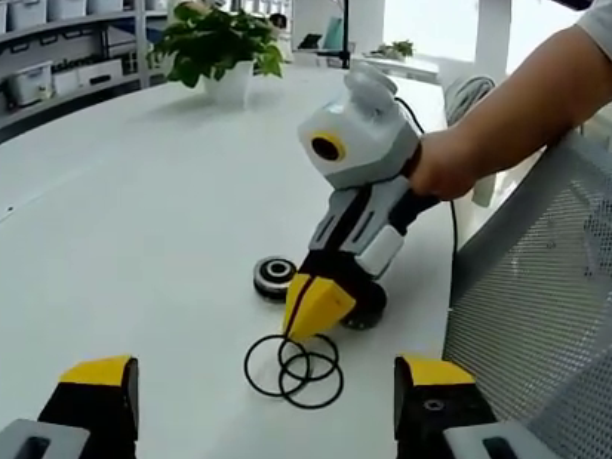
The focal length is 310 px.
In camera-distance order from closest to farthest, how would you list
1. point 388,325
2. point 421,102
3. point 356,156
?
point 356,156 < point 388,325 < point 421,102

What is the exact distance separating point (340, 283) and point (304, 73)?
4.910 ft

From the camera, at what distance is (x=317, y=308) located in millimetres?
197

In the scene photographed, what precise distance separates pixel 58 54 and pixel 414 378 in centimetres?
294.7

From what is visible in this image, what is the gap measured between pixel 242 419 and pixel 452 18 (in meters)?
5.67

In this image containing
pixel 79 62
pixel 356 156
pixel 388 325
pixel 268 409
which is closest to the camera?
pixel 268 409

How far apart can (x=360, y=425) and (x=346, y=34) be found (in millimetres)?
2164

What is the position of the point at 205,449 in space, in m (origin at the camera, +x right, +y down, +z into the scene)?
(-0.058, 0.136, 0.151)

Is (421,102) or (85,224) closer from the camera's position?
(85,224)

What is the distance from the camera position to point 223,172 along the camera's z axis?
456mm

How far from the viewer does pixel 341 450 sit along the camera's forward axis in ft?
0.52

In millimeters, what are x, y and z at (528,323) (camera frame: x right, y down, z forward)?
(182, 77, 201)

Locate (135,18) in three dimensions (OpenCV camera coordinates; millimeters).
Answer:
(-1261, -1603, 1721)

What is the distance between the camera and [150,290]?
25.5cm

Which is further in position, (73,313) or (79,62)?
(79,62)

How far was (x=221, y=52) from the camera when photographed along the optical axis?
2.299ft

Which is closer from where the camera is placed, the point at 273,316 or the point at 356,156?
the point at 356,156

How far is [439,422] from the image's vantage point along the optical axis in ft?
0.23

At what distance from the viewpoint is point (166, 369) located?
0.639 feet

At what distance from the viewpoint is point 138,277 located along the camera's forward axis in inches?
10.51

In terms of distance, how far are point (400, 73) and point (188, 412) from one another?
3409mm

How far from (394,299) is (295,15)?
18.518ft

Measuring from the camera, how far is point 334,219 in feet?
0.81
